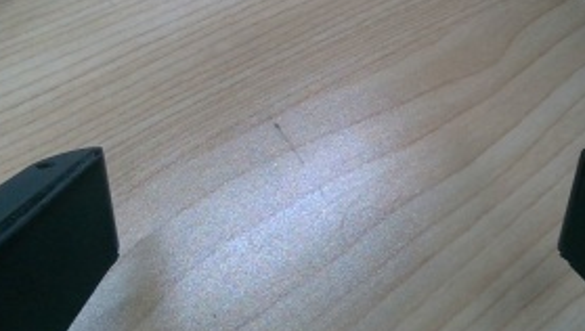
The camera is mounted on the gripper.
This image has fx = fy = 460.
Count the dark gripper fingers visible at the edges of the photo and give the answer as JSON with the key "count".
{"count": 2}
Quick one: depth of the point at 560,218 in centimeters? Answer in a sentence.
The camera is separated from the point at 560,218 by 12.4 centimeters.
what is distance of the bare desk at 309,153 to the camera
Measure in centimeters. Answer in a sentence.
The scene depth at the bare desk at 309,153 is 12.8 centimeters.
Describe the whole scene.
A pale surface with a wavy grain pattern fills most of the view, with a bright patch of light across its middle. A thin dark line with a darker tip lies near the center, and dark gripper parts show at the left and right edges.
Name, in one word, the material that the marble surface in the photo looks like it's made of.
Wood
